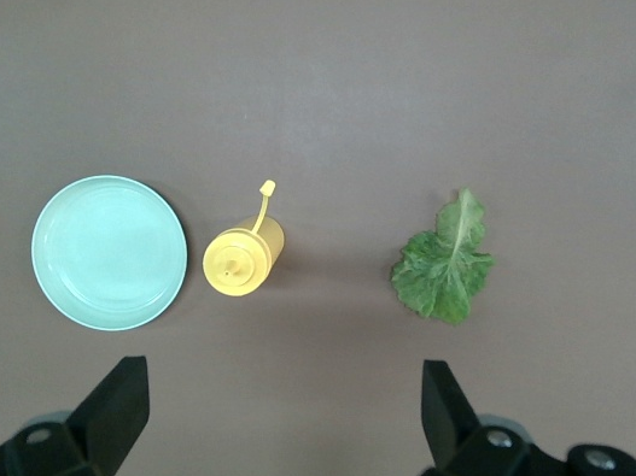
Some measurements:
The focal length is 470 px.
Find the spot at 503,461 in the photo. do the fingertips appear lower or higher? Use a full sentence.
In the photo, the fingertips appear higher than the spot at 503,461.
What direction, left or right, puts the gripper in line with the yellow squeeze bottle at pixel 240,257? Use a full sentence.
With the gripper as reference, the yellow squeeze bottle at pixel 240,257 sits to the left.
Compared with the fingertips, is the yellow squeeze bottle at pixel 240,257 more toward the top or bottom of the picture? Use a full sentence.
The yellow squeeze bottle at pixel 240,257 is closer to the top edge than the fingertips.
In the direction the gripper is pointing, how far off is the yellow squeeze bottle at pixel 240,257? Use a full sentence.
The gripper's remaining advance to be level with the yellow squeeze bottle at pixel 240,257 is 268 millimeters.
